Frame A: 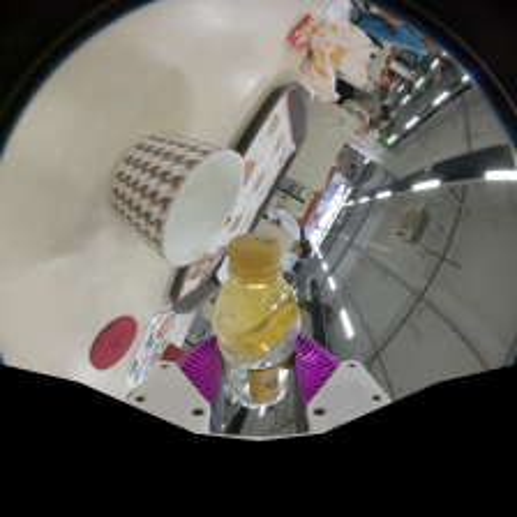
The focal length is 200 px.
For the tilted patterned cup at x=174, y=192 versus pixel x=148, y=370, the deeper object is pixel x=148, y=370.
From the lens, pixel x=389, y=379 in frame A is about 253.3 centimeters away.
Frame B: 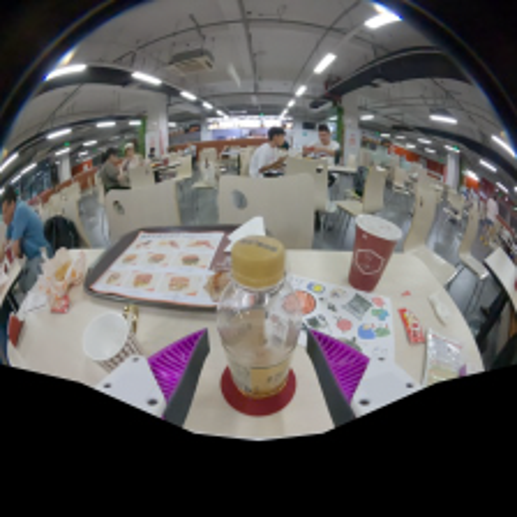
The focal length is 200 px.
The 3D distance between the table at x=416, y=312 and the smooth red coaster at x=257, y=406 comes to 32.4 centimeters.
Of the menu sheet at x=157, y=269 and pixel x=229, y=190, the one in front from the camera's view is the menu sheet at x=157, y=269.
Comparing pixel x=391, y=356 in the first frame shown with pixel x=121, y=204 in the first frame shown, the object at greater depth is pixel x=391, y=356 in the first frame shown.
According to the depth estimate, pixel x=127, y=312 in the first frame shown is 18.7 centimeters from the camera.
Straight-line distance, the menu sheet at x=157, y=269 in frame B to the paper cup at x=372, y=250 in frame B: 41.2 centimeters.
